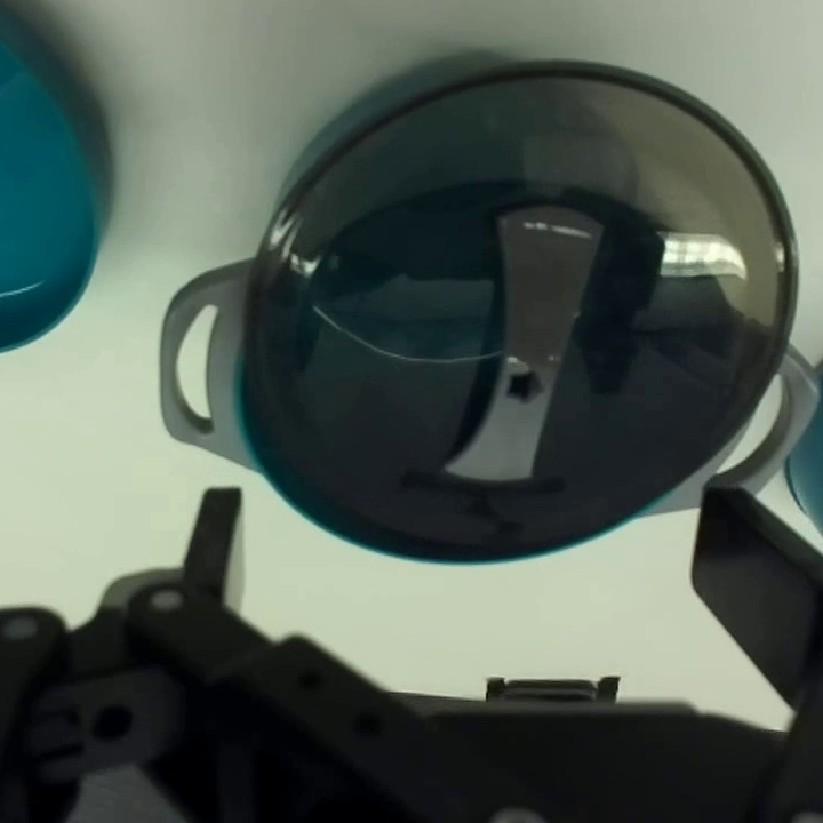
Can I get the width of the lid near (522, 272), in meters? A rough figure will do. Around 0.11 meters.
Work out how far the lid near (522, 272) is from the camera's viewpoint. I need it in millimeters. Around 169 millimeters.
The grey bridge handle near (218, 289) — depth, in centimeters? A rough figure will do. Around 18 centimeters.
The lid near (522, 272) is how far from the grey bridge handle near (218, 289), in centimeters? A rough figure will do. Around 6 centimeters.
